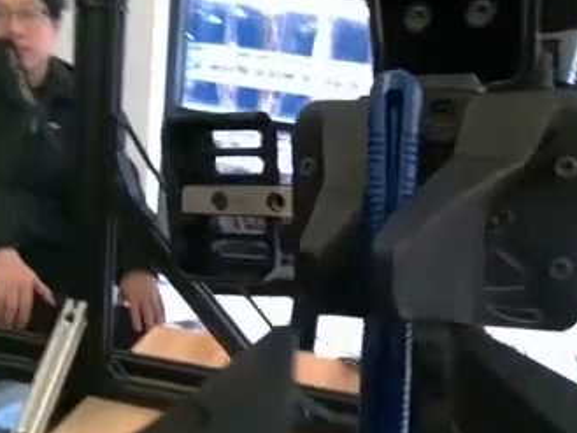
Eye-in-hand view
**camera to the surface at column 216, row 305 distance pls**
about 56.9 centimetres

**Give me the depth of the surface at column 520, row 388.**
about 7.3 centimetres

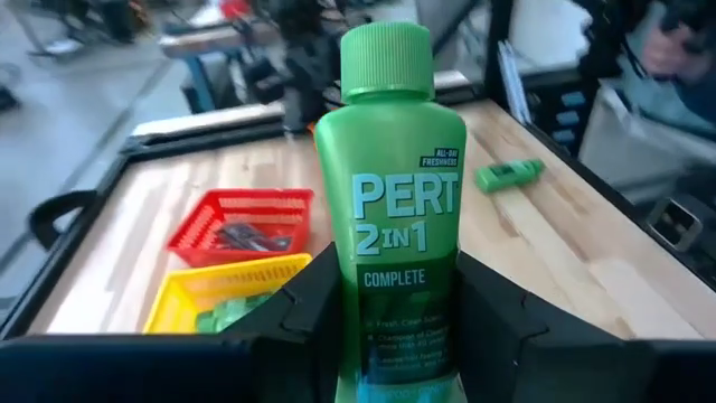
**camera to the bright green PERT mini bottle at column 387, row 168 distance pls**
about 8.0 centimetres

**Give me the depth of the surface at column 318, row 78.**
about 51.3 centimetres

